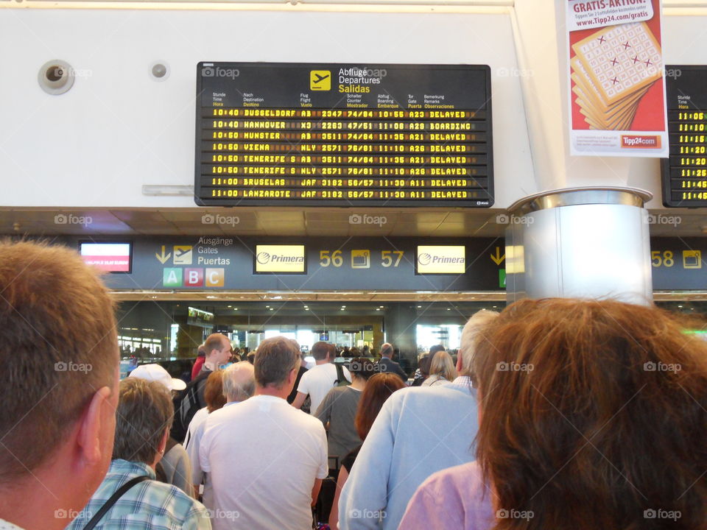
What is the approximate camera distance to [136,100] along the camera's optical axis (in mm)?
4777

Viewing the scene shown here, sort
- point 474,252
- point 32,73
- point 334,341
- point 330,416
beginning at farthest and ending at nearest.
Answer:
point 334,341
point 474,252
point 32,73
point 330,416

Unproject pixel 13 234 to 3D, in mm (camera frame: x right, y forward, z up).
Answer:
(-3401, 5816, 306)

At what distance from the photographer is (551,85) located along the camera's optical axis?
440cm

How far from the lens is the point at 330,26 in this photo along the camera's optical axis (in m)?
4.90

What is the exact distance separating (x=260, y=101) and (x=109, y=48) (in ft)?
4.86

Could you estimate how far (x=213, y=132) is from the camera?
4.37 meters

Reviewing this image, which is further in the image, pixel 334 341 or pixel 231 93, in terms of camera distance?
pixel 334 341

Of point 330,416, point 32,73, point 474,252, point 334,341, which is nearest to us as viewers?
point 330,416

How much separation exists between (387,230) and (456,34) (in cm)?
180

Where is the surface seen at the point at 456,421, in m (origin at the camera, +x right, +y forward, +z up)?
(0.35, 1.96, -0.53)

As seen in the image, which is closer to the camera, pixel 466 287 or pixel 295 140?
pixel 295 140

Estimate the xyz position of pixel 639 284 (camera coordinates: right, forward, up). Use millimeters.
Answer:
(1990, 4043, -136)

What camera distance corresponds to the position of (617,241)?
4047mm

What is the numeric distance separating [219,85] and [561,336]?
163 inches

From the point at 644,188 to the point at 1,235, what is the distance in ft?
19.7

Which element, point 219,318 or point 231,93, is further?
point 219,318

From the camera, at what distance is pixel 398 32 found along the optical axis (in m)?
4.91

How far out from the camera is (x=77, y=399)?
27.4 inches

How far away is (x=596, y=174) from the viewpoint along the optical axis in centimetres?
432

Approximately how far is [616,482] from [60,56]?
5.29m

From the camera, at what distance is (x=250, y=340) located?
456 inches

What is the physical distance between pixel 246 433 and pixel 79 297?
199cm
